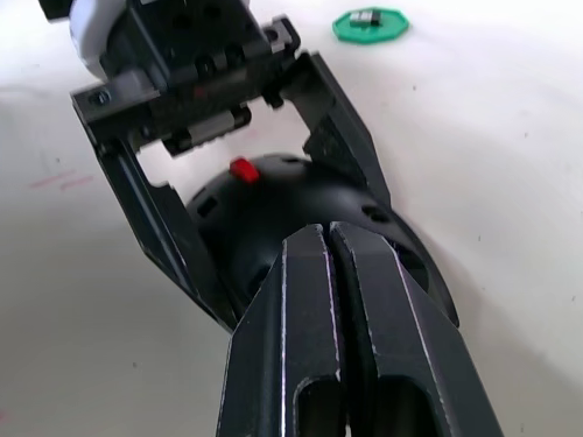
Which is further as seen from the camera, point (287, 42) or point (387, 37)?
point (387, 37)

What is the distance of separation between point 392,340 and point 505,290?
0.396 feet

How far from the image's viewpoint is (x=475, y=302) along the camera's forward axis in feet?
0.53

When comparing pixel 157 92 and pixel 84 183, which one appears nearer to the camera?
pixel 157 92

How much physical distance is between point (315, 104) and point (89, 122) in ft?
0.28

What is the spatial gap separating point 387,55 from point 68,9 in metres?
0.19

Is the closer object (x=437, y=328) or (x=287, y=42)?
(x=437, y=328)

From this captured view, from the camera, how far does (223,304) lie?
0.468 feet

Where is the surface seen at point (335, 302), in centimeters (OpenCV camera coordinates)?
(0.6, 1.2, 6.6)

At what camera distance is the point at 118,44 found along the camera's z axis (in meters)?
0.16

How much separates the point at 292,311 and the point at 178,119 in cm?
11.8

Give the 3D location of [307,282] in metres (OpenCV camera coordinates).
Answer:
(0.002, 0.010, 0.069)

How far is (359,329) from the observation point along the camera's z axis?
0.06 m

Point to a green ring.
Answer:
(370,22)

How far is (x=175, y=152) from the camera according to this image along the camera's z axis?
0.18m

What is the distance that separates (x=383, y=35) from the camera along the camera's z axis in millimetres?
303

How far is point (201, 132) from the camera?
0.18 meters

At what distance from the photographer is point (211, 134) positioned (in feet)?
0.60
